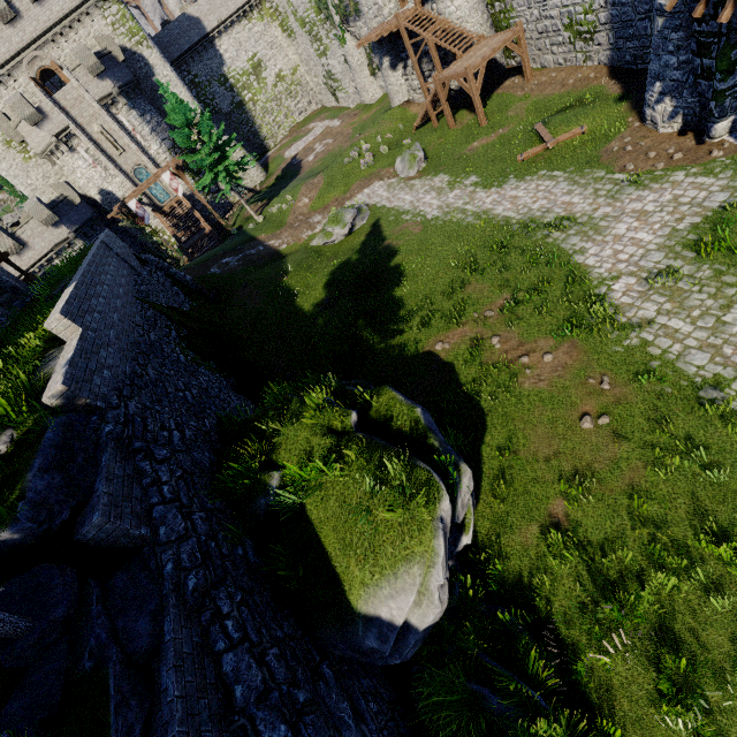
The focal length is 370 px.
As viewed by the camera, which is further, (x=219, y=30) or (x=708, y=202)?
(x=219, y=30)

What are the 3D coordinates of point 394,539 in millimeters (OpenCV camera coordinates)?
(435, 2868, 6180)

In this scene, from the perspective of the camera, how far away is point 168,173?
1220 inches

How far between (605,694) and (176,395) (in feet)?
38.2

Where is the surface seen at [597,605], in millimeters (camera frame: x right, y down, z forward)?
(4301, 4453, 6934)

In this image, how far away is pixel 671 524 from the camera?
7.10 m

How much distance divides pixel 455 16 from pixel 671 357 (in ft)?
86.0

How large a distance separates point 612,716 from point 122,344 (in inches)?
545

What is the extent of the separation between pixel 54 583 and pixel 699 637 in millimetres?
10071

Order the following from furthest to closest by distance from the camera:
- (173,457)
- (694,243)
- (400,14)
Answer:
(400,14) → (694,243) → (173,457)

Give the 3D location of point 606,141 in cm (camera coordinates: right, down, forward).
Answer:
(1013, -969, 1570)

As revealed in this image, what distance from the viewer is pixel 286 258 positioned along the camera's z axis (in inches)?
966

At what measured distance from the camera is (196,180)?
4075 centimetres

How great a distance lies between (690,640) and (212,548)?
8313 mm

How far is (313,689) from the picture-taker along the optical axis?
5.93m

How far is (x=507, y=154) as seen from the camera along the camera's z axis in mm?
19328

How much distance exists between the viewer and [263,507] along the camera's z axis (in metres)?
7.60

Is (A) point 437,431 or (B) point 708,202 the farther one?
(B) point 708,202

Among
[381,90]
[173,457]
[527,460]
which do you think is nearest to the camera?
[173,457]

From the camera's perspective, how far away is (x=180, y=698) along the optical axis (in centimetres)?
471

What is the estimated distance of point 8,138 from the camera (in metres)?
35.0

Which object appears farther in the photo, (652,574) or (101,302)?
(101,302)

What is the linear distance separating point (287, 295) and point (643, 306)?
15282mm
